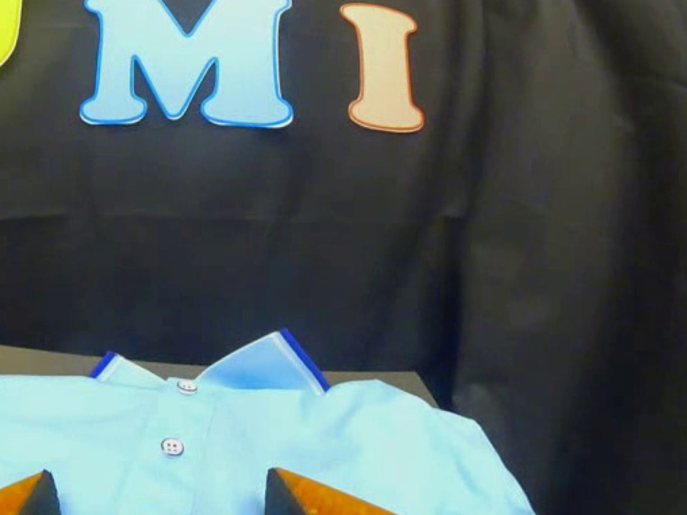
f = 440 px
From the viewpoint of this photo, the point at (292, 203) is 0.78 m away.
The camera depth at the point at (192, 237) is 0.74 m.
The point at (27, 261) sits 0.63 m from the camera.
Of the point at (340, 92) and the point at (23, 91), nearest the camera position is the point at (23, 91).
